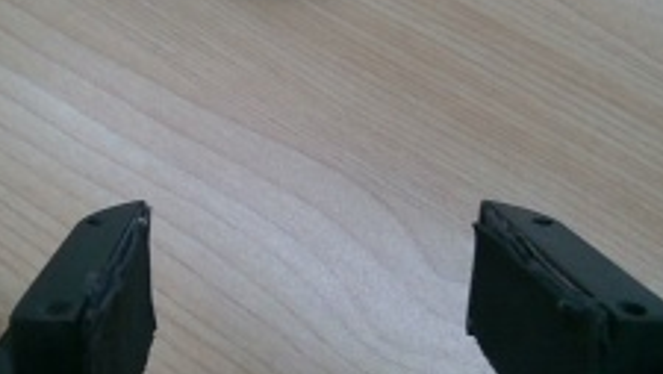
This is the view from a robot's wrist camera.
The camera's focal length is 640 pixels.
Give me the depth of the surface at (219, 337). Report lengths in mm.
It's 180 mm away.
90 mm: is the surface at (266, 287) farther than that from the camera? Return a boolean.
true
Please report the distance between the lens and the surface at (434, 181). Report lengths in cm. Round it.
Around 20 cm.
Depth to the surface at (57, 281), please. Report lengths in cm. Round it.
Around 7 cm.
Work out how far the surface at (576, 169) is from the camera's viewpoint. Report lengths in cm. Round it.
I'd say 20 cm.
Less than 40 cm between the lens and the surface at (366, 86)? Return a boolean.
true
